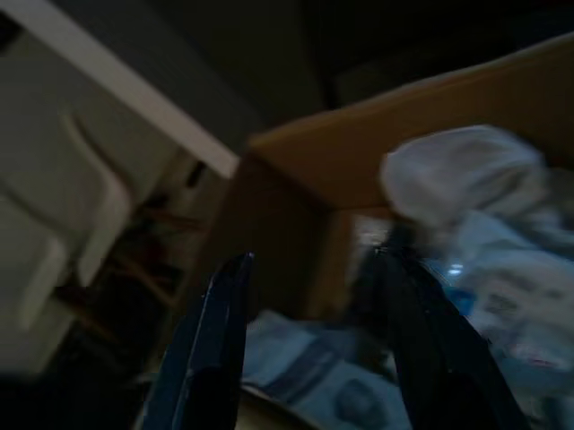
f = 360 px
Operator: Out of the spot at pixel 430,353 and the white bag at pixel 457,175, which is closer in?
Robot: The spot at pixel 430,353.
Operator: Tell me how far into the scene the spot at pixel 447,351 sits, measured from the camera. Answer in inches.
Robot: About 2.7in.
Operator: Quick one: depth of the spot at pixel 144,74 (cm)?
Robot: About 69.0cm.
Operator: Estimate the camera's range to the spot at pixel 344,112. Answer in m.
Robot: About 0.317m.
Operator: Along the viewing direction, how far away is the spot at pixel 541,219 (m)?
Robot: About 0.228m.
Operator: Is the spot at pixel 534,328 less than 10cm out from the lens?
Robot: No.
